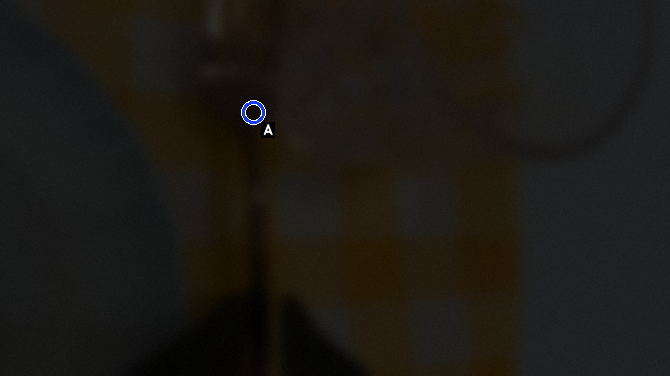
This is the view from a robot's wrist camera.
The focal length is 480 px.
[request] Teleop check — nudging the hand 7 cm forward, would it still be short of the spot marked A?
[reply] No
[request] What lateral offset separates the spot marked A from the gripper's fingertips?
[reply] Close to 0.4 cm to the left.
